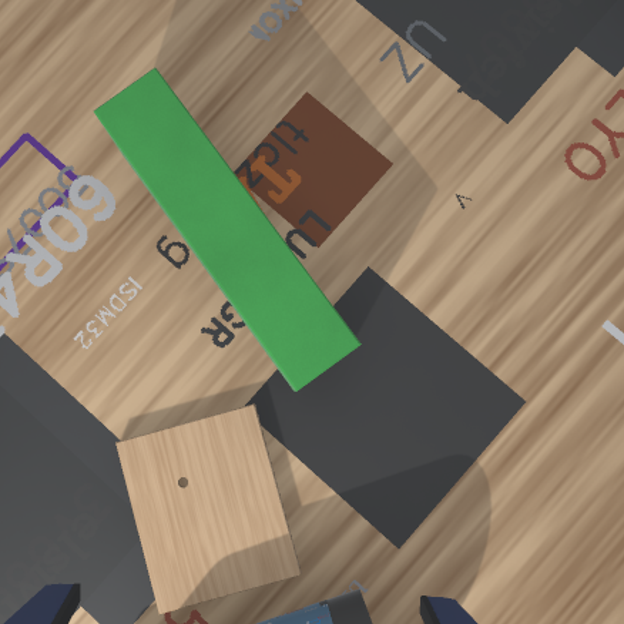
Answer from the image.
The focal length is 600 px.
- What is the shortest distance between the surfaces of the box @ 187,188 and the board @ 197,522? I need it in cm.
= 1.9
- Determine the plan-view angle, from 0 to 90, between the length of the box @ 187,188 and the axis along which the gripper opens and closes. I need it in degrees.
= 52
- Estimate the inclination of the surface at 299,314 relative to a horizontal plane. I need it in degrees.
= 0
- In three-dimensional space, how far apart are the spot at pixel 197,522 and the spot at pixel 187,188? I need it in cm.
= 15.0
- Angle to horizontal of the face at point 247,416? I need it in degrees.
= 1
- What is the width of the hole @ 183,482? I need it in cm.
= 0.5
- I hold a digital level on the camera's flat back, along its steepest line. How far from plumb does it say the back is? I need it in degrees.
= 82
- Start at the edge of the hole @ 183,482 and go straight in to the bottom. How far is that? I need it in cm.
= 0.4
